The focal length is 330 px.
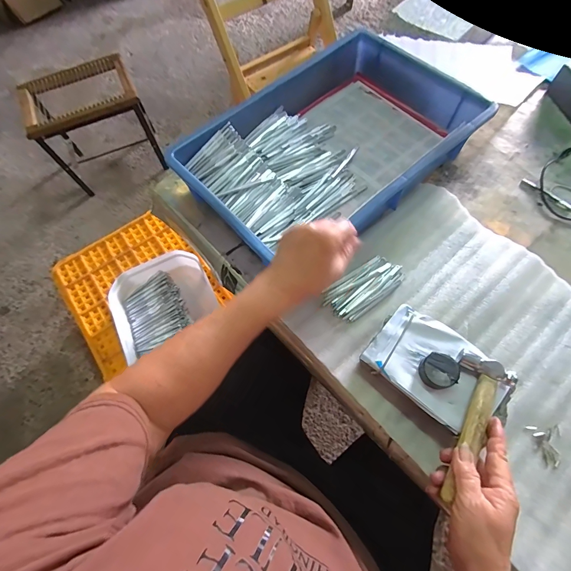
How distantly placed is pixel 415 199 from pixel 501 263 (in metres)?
0.155

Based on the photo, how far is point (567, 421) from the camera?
40.4 cm

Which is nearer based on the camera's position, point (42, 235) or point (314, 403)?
point (314, 403)

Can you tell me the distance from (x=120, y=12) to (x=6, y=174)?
3.798ft

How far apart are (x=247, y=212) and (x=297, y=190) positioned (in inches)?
3.50

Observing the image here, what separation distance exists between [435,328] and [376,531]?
30.3 cm

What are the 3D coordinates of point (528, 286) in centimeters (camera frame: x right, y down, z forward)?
(33.4, 0.1, 45.9)

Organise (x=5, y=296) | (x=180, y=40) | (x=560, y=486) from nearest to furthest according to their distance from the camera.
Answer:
1. (x=560, y=486)
2. (x=5, y=296)
3. (x=180, y=40)

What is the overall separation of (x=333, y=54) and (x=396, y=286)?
0.432 meters

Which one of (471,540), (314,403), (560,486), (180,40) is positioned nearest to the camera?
(471,540)

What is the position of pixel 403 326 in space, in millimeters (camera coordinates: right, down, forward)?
(148, 51, 416)

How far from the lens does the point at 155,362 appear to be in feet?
1.050

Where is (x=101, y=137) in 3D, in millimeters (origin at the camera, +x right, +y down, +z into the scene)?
(-812, -653, 1473)

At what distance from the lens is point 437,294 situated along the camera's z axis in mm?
476

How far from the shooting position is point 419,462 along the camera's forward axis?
0.390 meters

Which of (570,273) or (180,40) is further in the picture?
(180,40)

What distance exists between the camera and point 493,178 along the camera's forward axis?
1.813ft

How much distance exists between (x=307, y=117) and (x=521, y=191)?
0.376m

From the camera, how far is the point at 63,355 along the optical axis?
42.95 inches

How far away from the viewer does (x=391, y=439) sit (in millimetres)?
409

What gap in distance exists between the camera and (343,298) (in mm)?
477

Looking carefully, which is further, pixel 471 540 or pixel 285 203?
pixel 285 203

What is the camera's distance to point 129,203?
133.9cm
